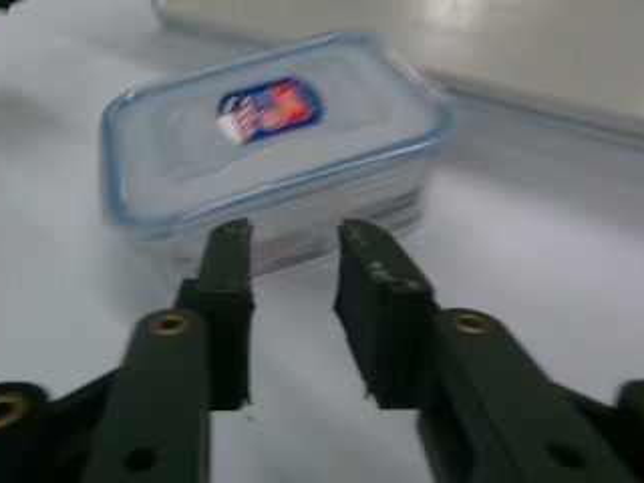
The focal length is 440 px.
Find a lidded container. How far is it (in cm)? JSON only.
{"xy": [278, 141], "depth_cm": 14.8}
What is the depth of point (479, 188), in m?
0.19
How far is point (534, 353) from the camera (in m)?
0.14
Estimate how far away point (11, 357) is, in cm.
17.6
